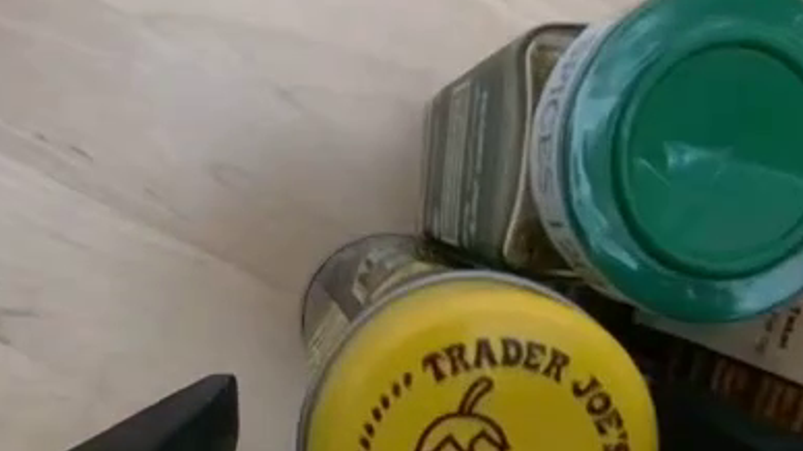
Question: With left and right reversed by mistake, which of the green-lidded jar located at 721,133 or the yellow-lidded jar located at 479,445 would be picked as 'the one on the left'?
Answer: the green-lidded jar

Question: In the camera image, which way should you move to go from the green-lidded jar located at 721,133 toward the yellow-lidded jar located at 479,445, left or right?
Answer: left

